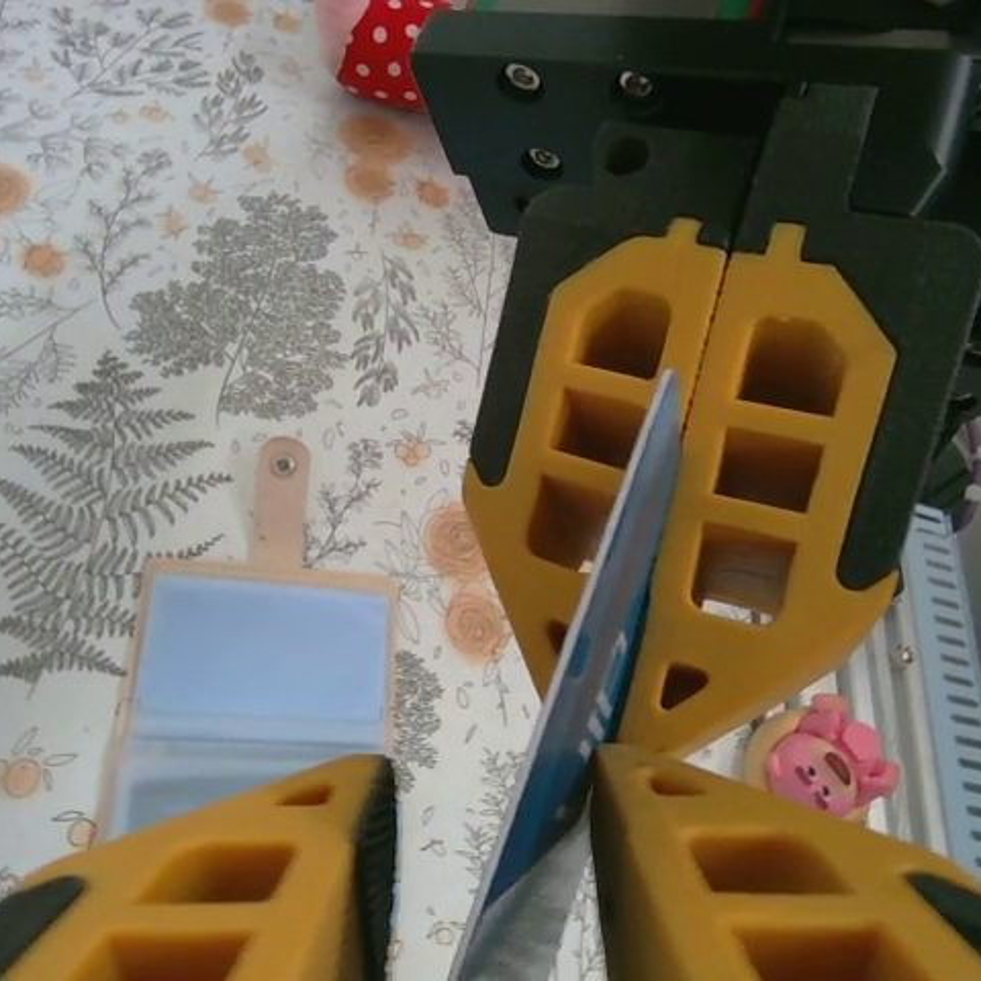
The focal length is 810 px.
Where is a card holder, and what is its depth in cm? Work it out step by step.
Location: (262, 659)
Endpoints: (137, 627), (389, 671)
Size in the image = √((389 − 137)² + (671 − 627)²) = 256 px
Actual size ≈ 10.0 cm
Depth = focal length × actual size / size in the image = 810 × 10.0 / 256 = 31.6 cm
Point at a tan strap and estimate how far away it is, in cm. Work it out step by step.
Location: (285, 458)
Endpoints: (274, 567), (286, 438)
Size in the image = √((286 − 274)² + (567 − 438)²) = 130 px
Actual size ≈ 5.5 cm
Depth = focal length × actual size / size in the image = 810 × 5.5 / 130 = 34.3 cm
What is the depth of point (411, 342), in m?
0.429
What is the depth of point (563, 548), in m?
0.115
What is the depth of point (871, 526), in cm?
8.6
